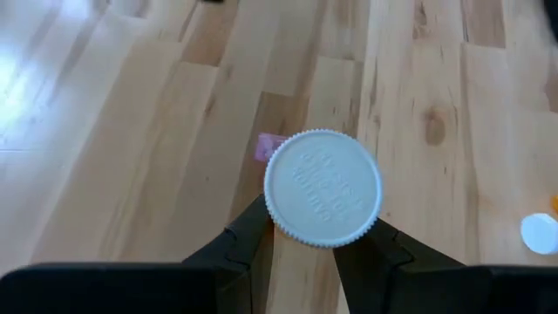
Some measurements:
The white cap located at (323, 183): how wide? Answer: Around 0.028 m.
